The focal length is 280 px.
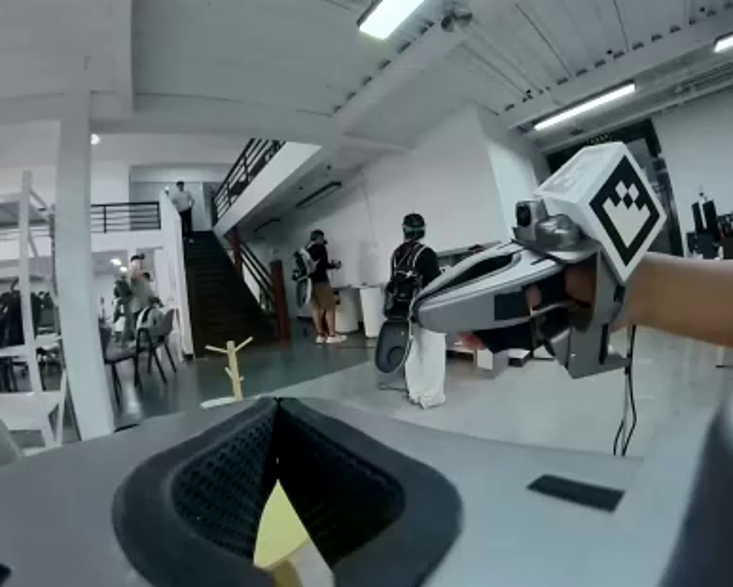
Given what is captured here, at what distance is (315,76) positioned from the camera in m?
1.988

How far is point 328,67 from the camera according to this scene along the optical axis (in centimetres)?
190.6

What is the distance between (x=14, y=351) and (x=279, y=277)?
140.04 inches

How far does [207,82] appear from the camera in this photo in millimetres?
1638

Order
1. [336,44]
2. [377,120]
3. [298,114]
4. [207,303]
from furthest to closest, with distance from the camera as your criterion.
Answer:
1. [207,303]
2. [377,120]
3. [298,114]
4. [336,44]

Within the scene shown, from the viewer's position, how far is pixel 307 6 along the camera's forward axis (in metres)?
1.252

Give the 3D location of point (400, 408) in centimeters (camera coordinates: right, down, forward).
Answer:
(32.2, 99.3, 252.1)

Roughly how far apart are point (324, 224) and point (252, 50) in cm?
351.3

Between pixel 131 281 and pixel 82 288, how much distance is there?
8.763 feet

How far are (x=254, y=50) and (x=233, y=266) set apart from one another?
12.012ft

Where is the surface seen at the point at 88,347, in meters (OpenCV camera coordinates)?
(-1.777, 0.432, 1.298)

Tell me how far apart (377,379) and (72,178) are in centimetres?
336.6

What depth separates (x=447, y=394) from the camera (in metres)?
2.671

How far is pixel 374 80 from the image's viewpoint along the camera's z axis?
86.51 inches

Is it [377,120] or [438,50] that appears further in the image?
[377,120]

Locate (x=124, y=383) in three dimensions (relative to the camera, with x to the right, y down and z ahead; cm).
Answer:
(-251.1, 108.6, 231.1)

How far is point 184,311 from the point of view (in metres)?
3.360

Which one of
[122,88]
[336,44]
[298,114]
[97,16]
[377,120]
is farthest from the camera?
[377,120]

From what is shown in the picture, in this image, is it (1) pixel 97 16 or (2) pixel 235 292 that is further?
(2) pixel 235 292

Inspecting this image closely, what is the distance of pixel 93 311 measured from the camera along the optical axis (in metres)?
1.382

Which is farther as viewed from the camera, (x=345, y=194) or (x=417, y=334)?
(x=345, y=194)

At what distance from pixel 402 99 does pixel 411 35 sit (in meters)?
0.904

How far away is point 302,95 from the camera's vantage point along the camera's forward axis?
2.206m
